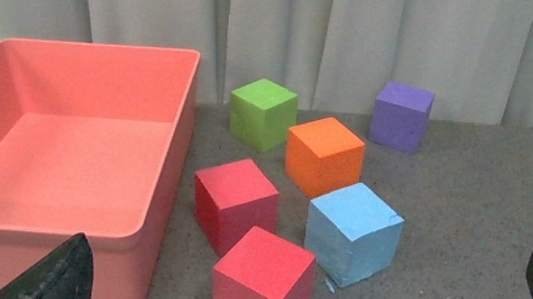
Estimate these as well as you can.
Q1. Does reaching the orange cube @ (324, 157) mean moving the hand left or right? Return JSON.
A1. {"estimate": "right"}

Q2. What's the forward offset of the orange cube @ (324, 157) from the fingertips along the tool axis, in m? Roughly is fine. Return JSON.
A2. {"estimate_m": 0.38}

